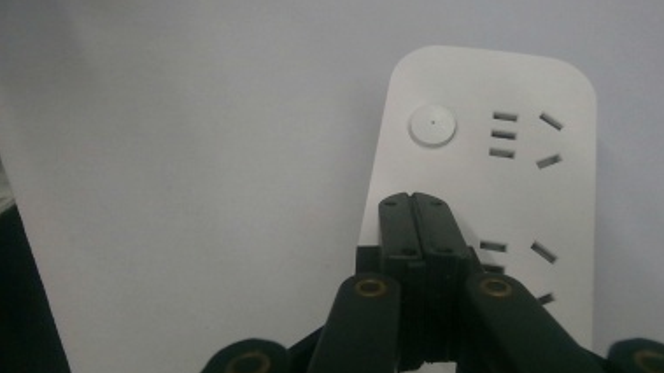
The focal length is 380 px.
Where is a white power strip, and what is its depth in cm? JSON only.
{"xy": [486, 144], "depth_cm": 11.9}
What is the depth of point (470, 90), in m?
0.124
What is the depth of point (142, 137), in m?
0.163
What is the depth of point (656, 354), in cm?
5.6
